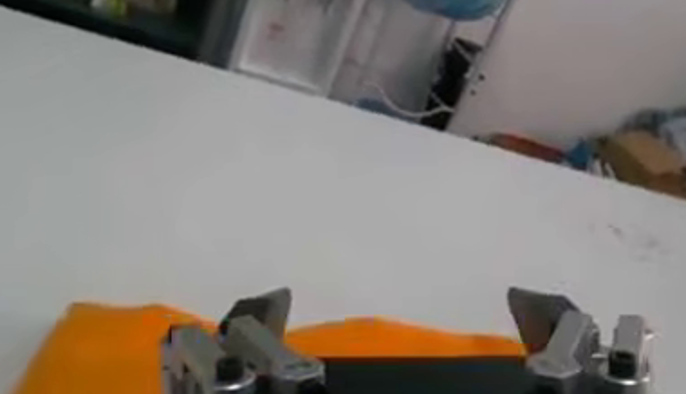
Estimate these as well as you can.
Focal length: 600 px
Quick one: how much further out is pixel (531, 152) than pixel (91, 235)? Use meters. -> Roughly 1.963 meters.
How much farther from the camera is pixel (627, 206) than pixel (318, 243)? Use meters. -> My estimate is 0.319 meters.
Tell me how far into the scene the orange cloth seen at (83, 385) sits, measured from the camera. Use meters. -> 0.267 meters from the camera.
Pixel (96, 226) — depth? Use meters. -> 0.363 meters, roughly.
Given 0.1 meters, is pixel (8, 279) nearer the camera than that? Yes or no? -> no
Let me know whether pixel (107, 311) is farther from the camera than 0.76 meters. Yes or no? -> no
